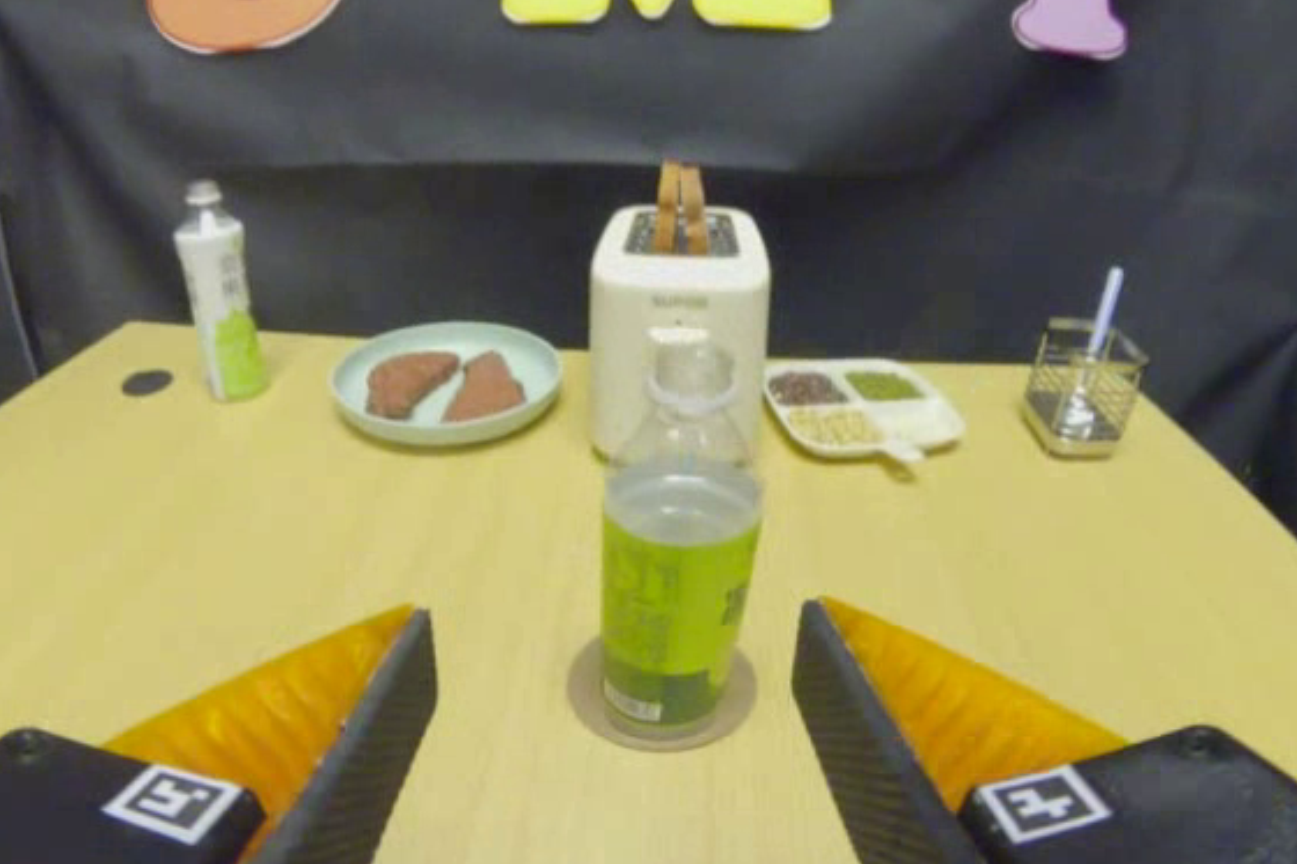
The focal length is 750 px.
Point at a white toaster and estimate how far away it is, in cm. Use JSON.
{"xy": [661, 290], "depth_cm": 45.1}
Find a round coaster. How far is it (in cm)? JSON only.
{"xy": [598, 719], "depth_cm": 30.9}
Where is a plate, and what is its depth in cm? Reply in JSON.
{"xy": [445, 337], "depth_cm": 66.3}
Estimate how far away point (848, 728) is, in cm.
10.6
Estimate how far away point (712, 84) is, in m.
0.711
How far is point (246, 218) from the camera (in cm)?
76.2
